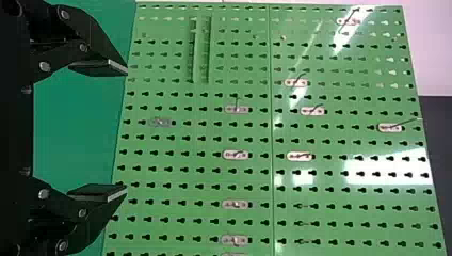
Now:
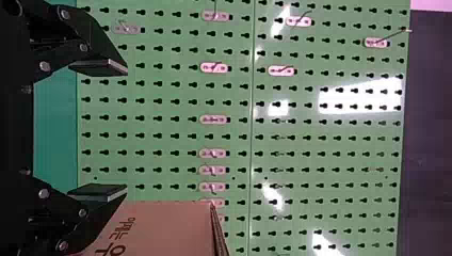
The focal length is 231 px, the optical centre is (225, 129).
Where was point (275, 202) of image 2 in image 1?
out of view
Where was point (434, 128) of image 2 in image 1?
out of view
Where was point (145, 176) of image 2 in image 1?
out of view
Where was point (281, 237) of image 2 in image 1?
out of view
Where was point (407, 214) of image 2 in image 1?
out of view
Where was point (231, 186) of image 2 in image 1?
out of view
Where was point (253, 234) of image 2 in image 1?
out of view
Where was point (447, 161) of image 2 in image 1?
out of view
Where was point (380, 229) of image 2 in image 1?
out of view
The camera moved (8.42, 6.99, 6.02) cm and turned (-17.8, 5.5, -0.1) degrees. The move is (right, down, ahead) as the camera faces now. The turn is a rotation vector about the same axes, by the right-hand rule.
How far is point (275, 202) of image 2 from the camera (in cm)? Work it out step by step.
Same point in image 1: out of view, so can't triangulate
Depth ≈ 71.5 cm
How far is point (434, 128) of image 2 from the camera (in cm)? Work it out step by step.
Same point in image 1: out of view, so can't triangulate
Depth ≈ 90.3 cm
